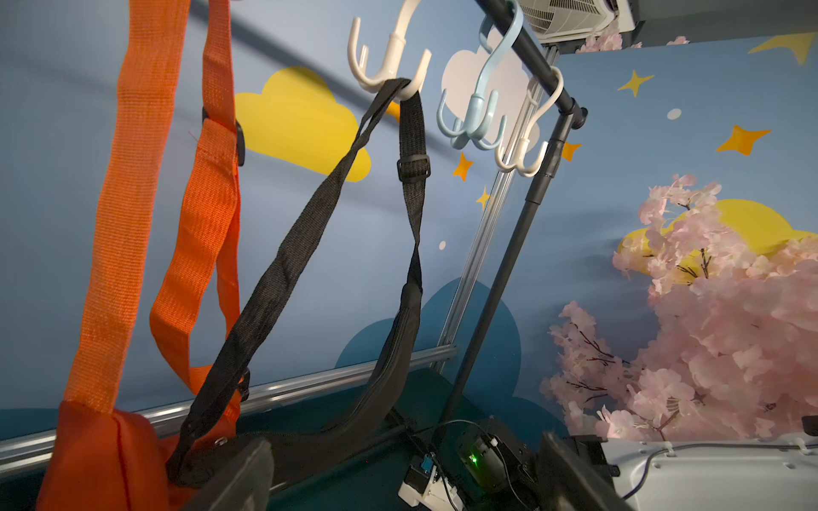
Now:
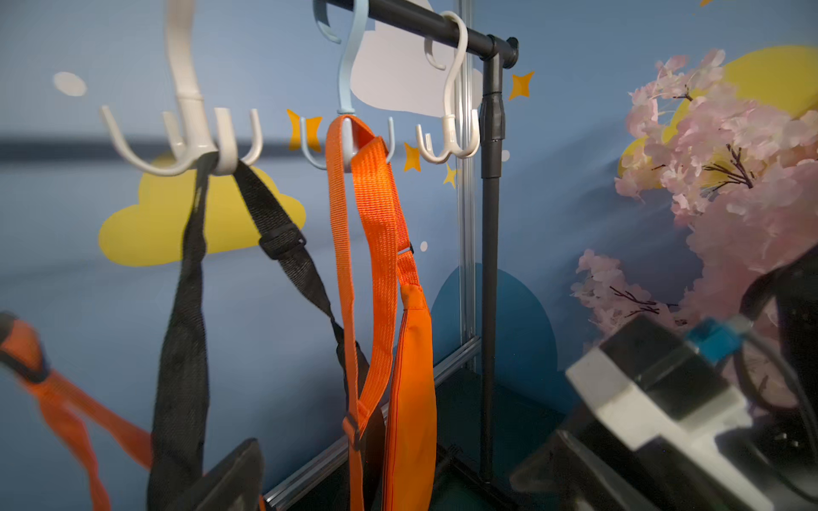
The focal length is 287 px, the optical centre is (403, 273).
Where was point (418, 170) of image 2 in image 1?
[462, 179]
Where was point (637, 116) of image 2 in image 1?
[649, 206]
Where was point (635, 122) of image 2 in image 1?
[646, 210]
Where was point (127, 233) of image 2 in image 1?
[245, 114]
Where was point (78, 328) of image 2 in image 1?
[179, 168]
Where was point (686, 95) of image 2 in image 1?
[687, 205]
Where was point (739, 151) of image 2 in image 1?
[709, 258]
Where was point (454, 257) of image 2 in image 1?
[460, 267]
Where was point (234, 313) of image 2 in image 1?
[287, 220]
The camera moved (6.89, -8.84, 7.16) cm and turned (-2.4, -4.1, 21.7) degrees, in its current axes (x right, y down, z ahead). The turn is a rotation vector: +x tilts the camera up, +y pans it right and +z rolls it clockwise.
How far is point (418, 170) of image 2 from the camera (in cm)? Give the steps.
Same point in image 1: (462, 179)
Lens distortion: small
Corrected for the turn = (462, 179) rotated by (2.4, 4.1, -21.7) degrees = (442, 145)
Disparity in y = 145 - 170 = -25 px
Pixels from centre = 145 - 273 = -128 px
Depth = (focal length * move down - pixels from centre * move ahead) / disparity = (287 * (-8.84) - (-128) * 7.16) / (-25) = (-2537.08 - (-916.48)) / (-25) = -1620.6 / (-25) = 64.8 cm
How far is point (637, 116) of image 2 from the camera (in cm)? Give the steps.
Same point in image 1: (649, 206)
Lens distortion: small, but non-square pixels can throw off triangulation
Estimated depth ≈ 41.2 cm
